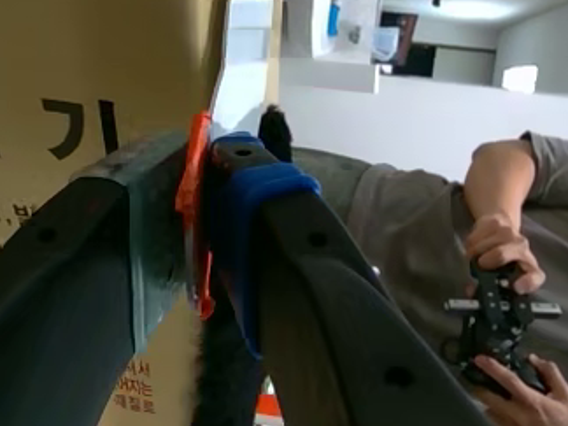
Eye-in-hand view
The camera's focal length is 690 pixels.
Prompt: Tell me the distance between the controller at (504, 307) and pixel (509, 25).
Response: Measured point to point, the controller at (504, 307) and pixel (509, 25) are 1994 millimetres apart.

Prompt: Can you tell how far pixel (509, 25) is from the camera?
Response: Looking through the camera, pixel (509, 25) is about 2527 millimetres away.

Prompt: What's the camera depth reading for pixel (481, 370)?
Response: Pixel (481, 370) sits 821 millimetres from the camera.

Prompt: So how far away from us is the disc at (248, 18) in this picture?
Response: The distance between the lens and the disc at (248, 18) is 142 millimetres.

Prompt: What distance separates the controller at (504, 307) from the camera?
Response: The camera sees the controller at (504, 307) at a depth of 805 millimetres.

